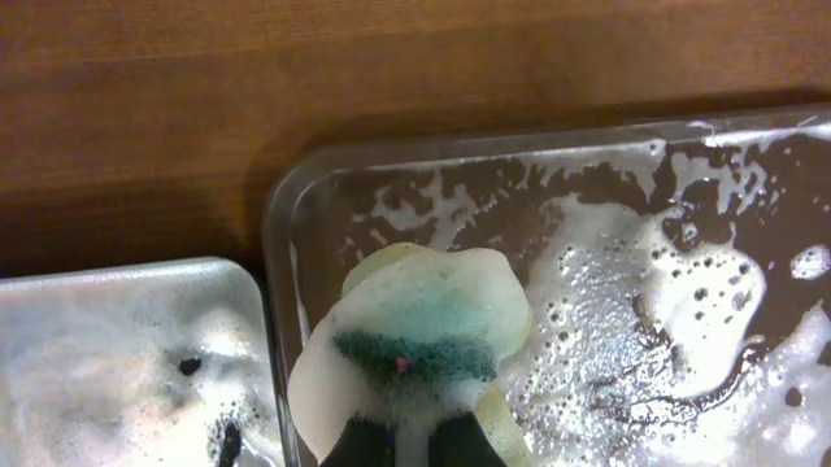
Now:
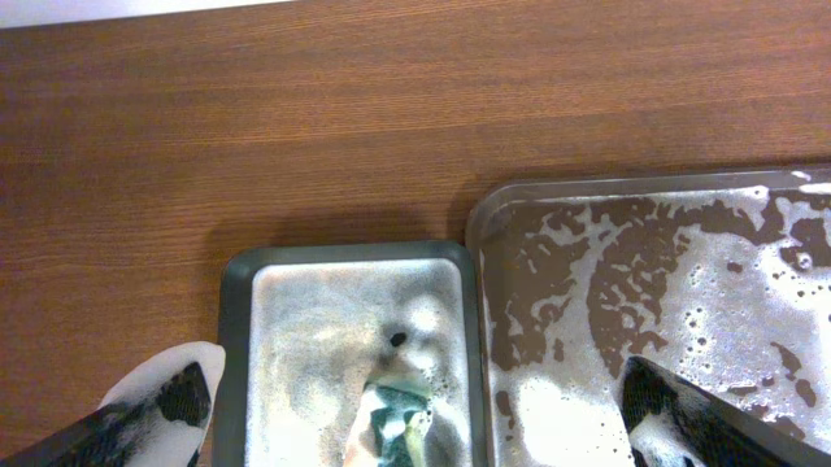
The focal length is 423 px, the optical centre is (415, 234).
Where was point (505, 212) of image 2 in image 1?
[324, 186]
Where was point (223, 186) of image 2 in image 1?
out of view
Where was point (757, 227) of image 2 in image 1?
[646, 194]
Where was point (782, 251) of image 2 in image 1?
[666, 222]
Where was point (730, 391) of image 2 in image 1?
[586, 386]
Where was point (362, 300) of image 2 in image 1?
[132, 321]
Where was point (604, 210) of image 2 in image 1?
[459, 179]
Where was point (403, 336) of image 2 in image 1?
[195, 362]
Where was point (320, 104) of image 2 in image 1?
[3, 6]
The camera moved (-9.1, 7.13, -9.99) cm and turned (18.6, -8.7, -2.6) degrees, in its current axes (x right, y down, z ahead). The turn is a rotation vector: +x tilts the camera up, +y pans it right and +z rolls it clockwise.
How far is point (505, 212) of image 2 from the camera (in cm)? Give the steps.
Same point in image 1: (324, 186)
Lens distortion: small
Corrected for the turn = (324, 186) rotated by (-18.6, 8.7, 2.6) degrees = (388, 322)
Shift in x = 388 - 505 = -117 px
Pixels from centre = 388 - 415 = -27 px
Depth = (focal length · move right - pixels from centre · move ahead) / shift = (423 · (-9.1) - (-27) · (-9.99)) / (-117) = (-3849.3 - 269.73) / (-117) = -4119.03 / (-117) = 35.2 cm
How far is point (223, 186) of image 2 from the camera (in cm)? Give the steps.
Same point in image 1: out of view, so can't triangulate
Estimated depth ≈ 37.1 cm
